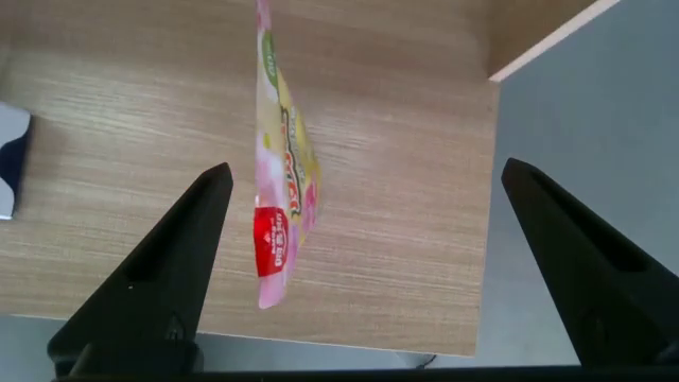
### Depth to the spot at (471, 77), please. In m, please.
0.388

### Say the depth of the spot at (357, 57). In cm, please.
36.9

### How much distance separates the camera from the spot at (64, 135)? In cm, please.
32.6

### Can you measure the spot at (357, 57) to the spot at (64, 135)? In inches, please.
11.7

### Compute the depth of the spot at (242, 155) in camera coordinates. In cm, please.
34.6

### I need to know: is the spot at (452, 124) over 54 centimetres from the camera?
No.

